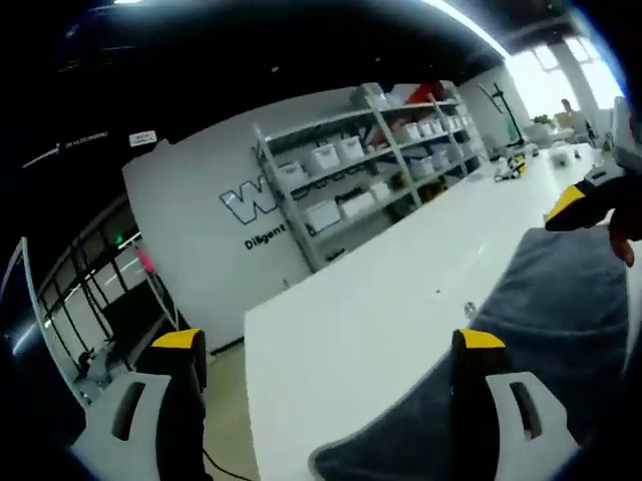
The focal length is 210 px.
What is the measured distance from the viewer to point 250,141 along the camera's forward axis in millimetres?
2412

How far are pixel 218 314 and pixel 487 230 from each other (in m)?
2.617

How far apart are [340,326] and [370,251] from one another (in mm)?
483

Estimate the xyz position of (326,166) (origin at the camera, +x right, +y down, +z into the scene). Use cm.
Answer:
(2.1, -74.5, 208.3)

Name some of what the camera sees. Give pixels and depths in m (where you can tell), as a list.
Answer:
- dark grey towel (562,302)
- lettered wall (201,230): 2.173 m
- white table (382,302): 0.512 m

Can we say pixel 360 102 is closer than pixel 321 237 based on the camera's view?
No

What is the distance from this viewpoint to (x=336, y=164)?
6.989 feet

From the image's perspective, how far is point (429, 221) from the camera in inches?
35.09

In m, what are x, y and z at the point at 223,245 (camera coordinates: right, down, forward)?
(-1.181, 0.059, 2.289)

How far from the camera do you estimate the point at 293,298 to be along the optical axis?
2.642 ft

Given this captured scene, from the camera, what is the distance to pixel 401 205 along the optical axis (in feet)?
10.080

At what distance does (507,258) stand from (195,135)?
10.006ft

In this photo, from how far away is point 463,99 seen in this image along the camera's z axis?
12.710 ft

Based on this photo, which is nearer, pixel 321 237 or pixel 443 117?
pixel 321 237

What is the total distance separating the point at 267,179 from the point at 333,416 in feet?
8.468

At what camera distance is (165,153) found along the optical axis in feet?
6.320

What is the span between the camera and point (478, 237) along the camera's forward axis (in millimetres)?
534
